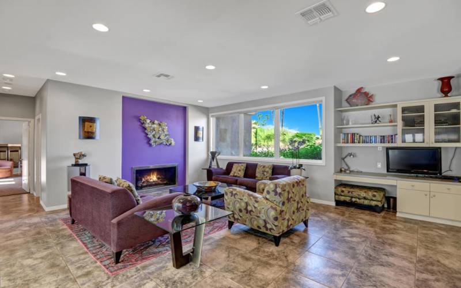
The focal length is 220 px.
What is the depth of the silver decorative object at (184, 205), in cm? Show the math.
Edge pixels: (171, 204), (201, 204)
Real size ~ 31.8 cm
Apparent size = 201 - 171 = 30 px
Distance from the camera = focal length * real size / apparent size = 220 * 31.8 / 30 = 233.2 cm
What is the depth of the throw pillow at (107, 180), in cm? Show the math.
Edge pixels: (98, 177), (115, 181)
Real size ~ 23.2 cm
Apparent size = sqrt((115 - 98)**2 + (181 - 177)**2) = 17 px
Distance from the camera = focal length * real size / apparent size = 220 * 23.2 / 17 = 300.2 cm
